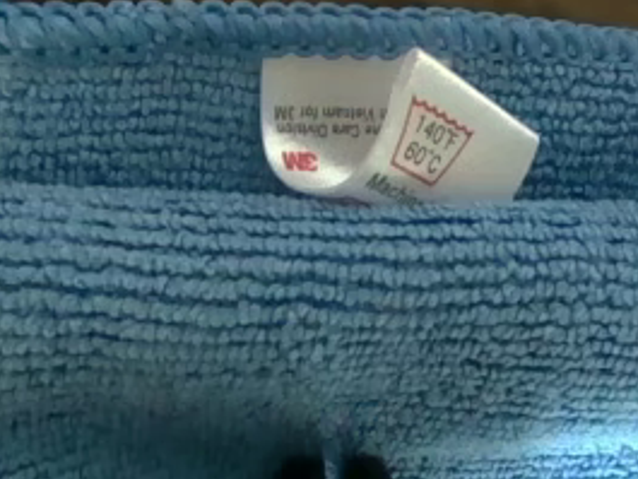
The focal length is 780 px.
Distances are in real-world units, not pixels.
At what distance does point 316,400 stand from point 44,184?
3.5 cm

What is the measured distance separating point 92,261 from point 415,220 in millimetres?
31

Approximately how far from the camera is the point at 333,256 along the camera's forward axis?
7.4 cm

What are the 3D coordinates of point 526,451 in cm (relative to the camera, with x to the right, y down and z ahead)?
(2.5, 2.5, 9.3)

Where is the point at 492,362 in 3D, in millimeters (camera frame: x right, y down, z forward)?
(17, 12, 79)

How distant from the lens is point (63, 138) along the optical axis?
3.04 inches

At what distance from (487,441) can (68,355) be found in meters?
0.047

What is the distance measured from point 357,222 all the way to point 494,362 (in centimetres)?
2.0

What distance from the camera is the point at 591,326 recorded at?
0.258ft

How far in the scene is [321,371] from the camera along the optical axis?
7.6 centimetres

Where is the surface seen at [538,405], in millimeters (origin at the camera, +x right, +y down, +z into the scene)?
(23, 18, 83)

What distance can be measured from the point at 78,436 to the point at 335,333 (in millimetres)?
26

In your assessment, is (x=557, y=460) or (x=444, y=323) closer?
(x=444, y=323)

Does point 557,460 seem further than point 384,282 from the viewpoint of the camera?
Yes

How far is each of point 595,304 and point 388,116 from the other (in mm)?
28

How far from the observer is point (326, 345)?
75mm

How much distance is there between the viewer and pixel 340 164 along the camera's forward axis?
0.081 meters

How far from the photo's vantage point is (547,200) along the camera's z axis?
82 millimetres

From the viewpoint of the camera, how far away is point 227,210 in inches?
2.94

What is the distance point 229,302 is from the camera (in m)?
0.072
